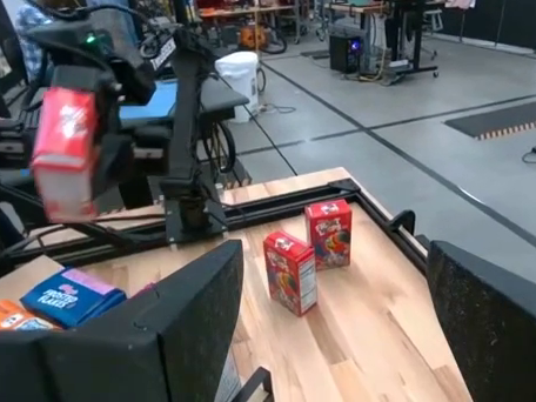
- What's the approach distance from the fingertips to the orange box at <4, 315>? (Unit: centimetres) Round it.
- about 13 cm
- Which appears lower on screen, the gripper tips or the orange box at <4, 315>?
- the orange box at <4, 315>
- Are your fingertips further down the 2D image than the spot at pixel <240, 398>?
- no
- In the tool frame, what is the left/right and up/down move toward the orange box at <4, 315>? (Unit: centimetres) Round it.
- 23 cm to the left; 12 cm down
